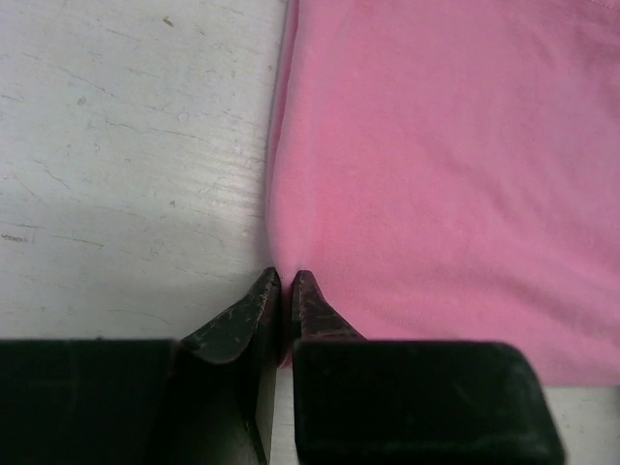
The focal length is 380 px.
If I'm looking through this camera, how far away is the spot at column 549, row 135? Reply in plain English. Roughly 0.179 meters from the viewpoint.
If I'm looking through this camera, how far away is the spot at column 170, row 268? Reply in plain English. Roughly 0.142 meters from the viewpoint.
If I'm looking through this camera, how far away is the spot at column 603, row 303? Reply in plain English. Roughly 0.179 meters from the viewpoint.
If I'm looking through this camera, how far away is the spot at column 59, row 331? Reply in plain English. Roughly 0.133 meters from the viewpoint.
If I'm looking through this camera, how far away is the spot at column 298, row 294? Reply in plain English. Roughly 0.113 meters from the viewpoint.
